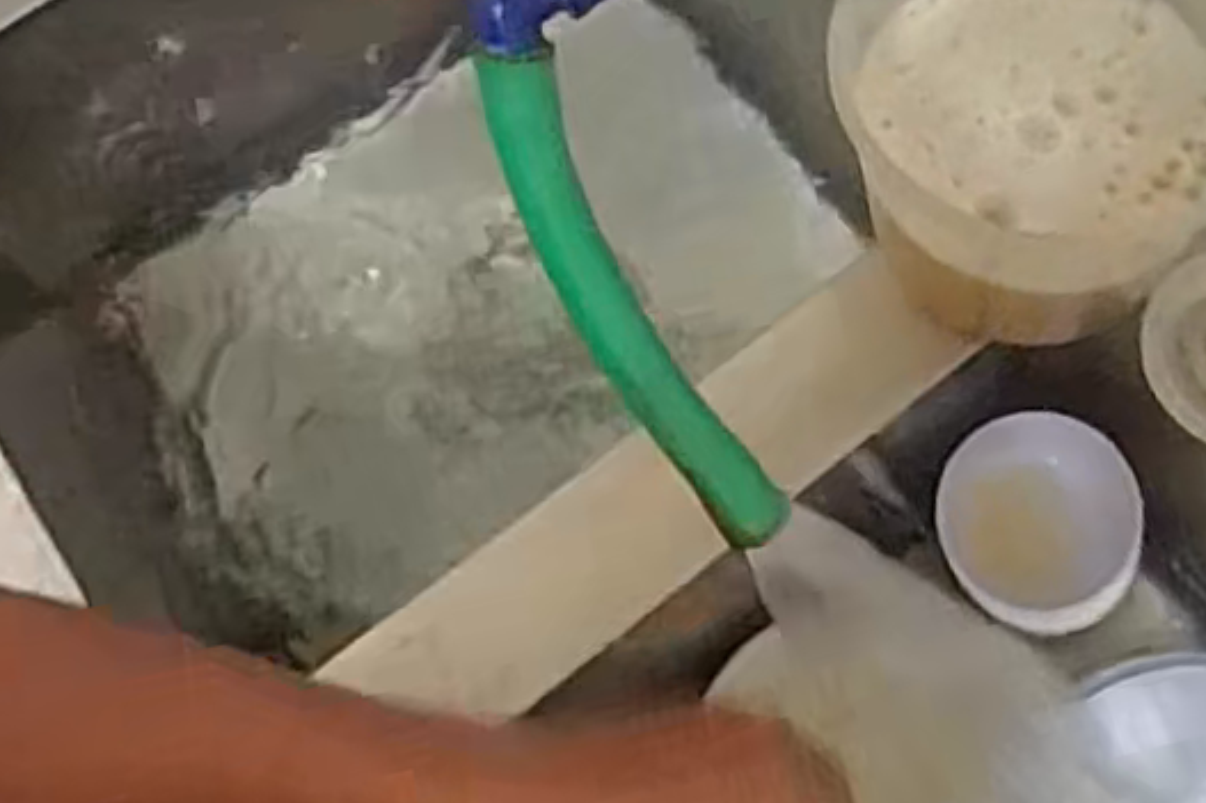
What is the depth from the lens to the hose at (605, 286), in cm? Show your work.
Edges: (486, 53), (754, 547)
Real span parallel to the image plane ≈ 15.6 cm
Span in pixels = √((754 − 486)² + (547 − 53)²) = 562 px
Focal length ≈ 1350 px
Distance = focal length × real span / span in pixels = 1350 × 15.6 / 562 = 37.5 cm
